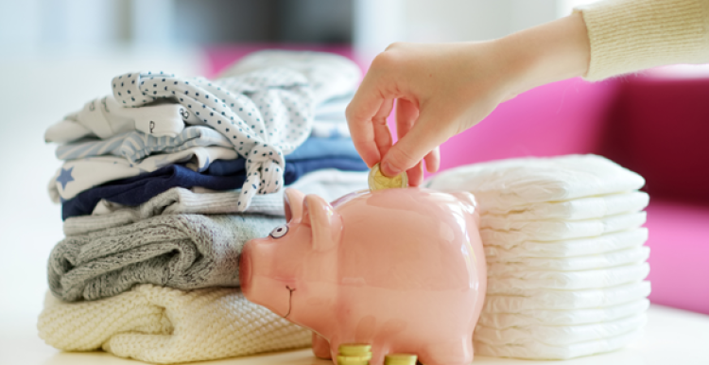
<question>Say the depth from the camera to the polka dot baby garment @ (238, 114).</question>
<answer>61.4 centimeters</answer>
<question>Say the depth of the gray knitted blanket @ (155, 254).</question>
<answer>56.5 centimeters</answer>
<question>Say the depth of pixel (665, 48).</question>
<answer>55.8 centimeters</answer>
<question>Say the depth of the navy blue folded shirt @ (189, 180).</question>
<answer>57.9 centimeters</answer>
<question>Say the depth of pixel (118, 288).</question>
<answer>58.9 centimeters</answer>
